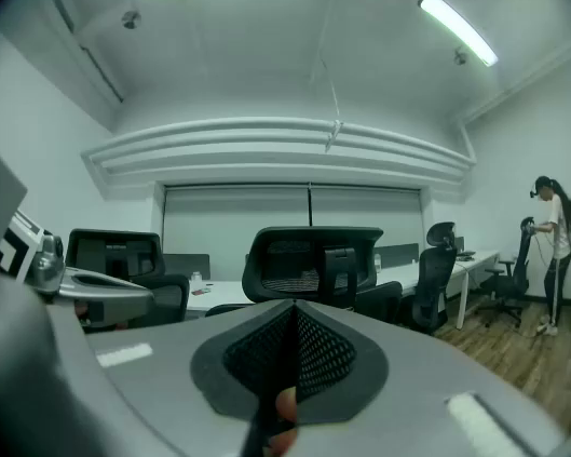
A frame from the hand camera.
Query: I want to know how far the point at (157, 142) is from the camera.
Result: 4.0 ft
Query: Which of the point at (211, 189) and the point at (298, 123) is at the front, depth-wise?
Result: the point at (298, 123)
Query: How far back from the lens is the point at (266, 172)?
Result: 5.4 ft
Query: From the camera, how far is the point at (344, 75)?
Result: 4.9 ft
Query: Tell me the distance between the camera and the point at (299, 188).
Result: 6.0 ft
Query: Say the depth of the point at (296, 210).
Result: 5.9 ft
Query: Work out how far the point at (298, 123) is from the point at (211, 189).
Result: 3.9 ft
